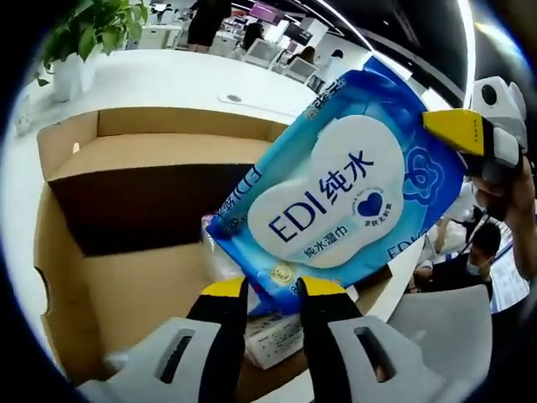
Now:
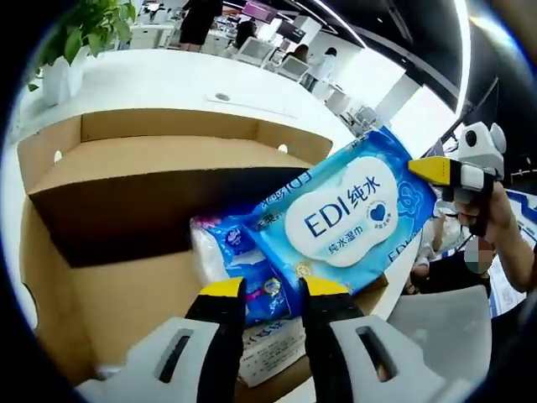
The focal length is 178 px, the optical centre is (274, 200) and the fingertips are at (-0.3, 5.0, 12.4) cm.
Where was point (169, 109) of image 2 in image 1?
[181, 108]
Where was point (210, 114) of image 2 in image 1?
[221, 114]
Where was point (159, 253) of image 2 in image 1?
[170, 244]
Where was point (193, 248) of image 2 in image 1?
[203, 241]
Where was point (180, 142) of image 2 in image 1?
[195, 140]
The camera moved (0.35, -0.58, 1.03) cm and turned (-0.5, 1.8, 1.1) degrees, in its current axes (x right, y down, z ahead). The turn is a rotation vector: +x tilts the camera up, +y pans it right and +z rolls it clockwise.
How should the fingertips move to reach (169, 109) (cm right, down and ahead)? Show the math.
In image 1: (181, 108)
Lens distortion: too large to triangulate
Depth by eye: about 18.9 cm
Right of the camera: about -14.6 cm
Down from the camera: about -12.5 cm
From the fingertips = (right, down, depth) - fingertips = (-14.6, -12.5, 18.9) - (-0.3, 5.0, 12.4) = (-14.3, -17.5, 6.5) cm
Between the fingers? no
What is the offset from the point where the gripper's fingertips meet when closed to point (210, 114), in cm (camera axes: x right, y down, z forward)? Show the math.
In image 1: (221, 114)
Lens distortion: too large to triangulate
Depth by eye: about 23.1 cm
Right of the camera: about -9.7 cm
Down from the camera: about -12.8 cm
From the fingertips = (right, down, depth) - fingertips = (-9.7, -12.8, 23.1) - (-0.3, 5.0, 12.4) = (-9.4, -17.8, 10.7) cm
Between the fingers? no
